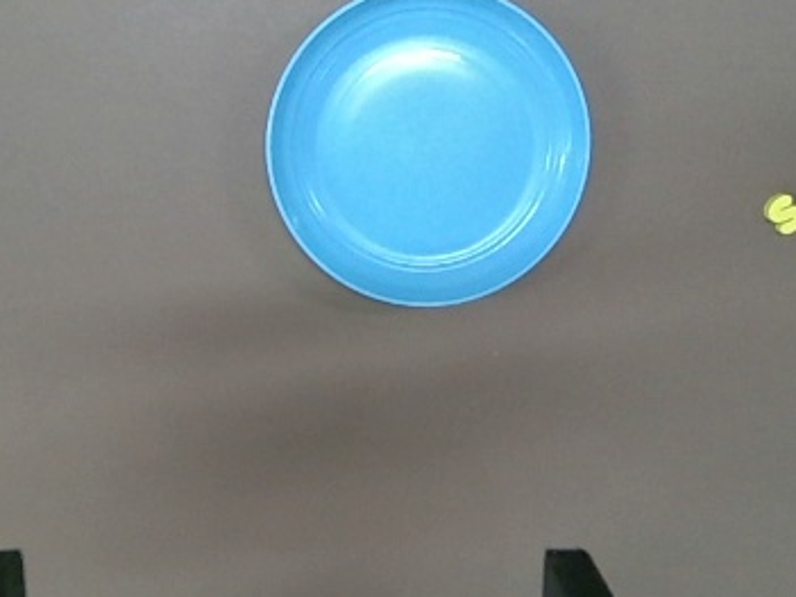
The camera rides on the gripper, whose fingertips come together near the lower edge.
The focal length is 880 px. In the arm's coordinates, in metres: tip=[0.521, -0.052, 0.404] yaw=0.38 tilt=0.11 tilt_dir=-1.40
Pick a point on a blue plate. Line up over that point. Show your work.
Blue plate: pixel (429, 137)
Spot straight below the gripper: (341, 209)
Gap right in the picture ≈ 0.056 m
Gap up in the picture ≈ 0.044 m
Picture right, in the arm's axes = (cos(yaw), sin(yaw)) = (cos(0.38), sin(0.38)) = (0.929, 0.371)
Picture up, in the arm's axes = (-sin(yaw), cos(yaw)) = (-0.371, 0.929)
Move = gap right * picture right + gap up * picture up = 0.056 * (0.929, 0.371) + 0.044 * (-0.371, 0.929) = (0.036, 0.062) m
Goal = tip + move = (0.521, -0.052) + (0.036, 0.062) = (0.557, 0.010) m
Distance to move = sqrt(0.036^2 + 0.062^2) = 0.072 m
Lined up before moving (within 0.02 m)? 0.072 >= 0.02, so no
